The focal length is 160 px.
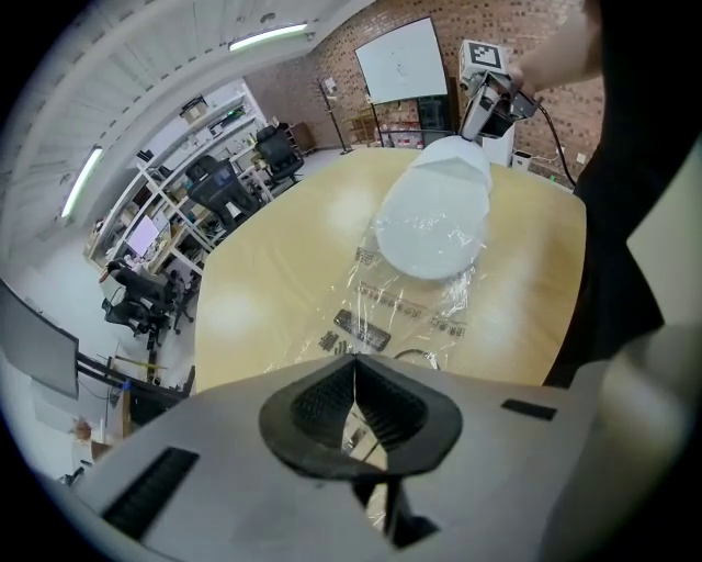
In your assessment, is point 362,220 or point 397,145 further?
point 397,145

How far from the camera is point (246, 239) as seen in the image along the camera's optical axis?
34.0cm

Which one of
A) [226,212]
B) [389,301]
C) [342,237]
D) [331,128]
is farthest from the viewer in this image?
[331,128]

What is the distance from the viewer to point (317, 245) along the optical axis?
0.229 metres

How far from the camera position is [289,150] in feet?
6.893

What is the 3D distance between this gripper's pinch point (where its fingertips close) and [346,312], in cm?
5.0

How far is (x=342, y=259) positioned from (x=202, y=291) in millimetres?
333

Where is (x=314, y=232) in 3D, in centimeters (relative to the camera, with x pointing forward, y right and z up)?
(25.3, -6.0, 6.8)

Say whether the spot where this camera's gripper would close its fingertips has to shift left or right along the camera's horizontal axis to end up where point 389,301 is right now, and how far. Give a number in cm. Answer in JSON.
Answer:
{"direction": "right", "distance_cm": 2.6}

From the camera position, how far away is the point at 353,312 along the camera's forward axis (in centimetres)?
15.1

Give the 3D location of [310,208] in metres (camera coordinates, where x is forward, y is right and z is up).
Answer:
(0.311, -0.082, 0.134)

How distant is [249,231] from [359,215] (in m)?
0.294

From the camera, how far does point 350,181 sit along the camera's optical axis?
0.324m

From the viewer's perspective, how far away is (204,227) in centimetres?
229.6

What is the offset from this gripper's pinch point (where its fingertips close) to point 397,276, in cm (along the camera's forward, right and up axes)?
(4.8, 3.6, 5.3)

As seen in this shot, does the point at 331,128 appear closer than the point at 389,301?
No

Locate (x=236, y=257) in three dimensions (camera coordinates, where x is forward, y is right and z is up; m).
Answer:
(0.308, -0.246, 0.038)

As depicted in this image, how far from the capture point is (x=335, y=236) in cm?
22.7

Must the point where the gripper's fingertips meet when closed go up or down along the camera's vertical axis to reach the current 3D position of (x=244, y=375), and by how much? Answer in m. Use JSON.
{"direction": "down", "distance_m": 0.057}

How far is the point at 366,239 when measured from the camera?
0.665 feet

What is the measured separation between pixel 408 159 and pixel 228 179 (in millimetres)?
1671

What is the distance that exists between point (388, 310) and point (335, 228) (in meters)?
0.150

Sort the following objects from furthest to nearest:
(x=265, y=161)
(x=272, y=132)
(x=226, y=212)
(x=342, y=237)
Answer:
(x=265, y=161) > (x=272, y=132) > (x=226, y=212) > (x=342, y=237)

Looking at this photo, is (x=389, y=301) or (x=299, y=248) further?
(x=299, y=248)

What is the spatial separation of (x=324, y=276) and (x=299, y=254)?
0.219 feet

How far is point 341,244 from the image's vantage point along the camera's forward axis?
213 millimetres

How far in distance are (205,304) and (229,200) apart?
1615 mm
